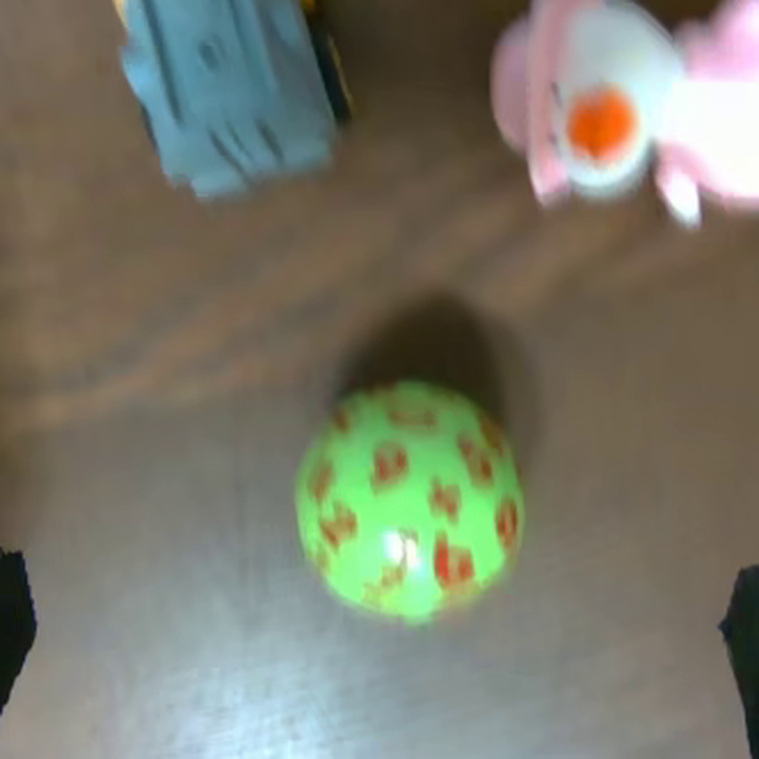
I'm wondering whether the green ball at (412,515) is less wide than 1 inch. No.
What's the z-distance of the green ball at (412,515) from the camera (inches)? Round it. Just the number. 7
